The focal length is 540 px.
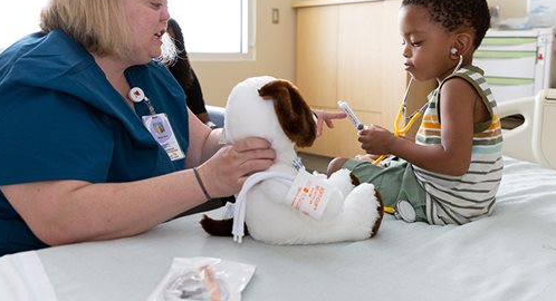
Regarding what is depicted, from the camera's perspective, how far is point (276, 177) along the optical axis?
0.90m

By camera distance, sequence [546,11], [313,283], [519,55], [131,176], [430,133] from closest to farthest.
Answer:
[313,283] → [131,176] → [430,133] → [519,55] → [546,11]

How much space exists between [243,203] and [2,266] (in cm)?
37

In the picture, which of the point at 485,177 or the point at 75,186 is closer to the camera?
the point at 75,186

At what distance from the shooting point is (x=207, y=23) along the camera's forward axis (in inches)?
148

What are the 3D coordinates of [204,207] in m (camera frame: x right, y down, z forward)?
(-0.23, 0.18, 1.67)

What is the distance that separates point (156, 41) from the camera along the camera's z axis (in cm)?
110

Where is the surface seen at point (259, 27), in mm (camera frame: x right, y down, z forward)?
(-136, -911, 3935)

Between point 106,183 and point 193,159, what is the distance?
445 millimetres

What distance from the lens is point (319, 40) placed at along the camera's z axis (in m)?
4.02

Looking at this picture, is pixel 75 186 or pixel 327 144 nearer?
pixel 75 186

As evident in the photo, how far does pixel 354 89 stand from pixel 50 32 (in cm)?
299

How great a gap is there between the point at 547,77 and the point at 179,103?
245 centimetres

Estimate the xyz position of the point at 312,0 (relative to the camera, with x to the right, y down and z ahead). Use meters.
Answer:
(0.26, -1.14, 4.04)

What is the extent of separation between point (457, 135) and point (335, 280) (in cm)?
47

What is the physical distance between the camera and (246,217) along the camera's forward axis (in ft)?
3.12

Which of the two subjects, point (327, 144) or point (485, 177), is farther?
point (327, 144)

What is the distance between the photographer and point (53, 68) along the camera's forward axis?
883 mm

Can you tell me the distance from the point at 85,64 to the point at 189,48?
2.77 m

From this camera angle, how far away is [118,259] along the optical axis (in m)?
0.83

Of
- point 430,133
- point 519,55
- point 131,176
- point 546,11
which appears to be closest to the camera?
point 131,176

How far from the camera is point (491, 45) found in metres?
3.18

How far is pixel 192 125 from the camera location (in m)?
1.39
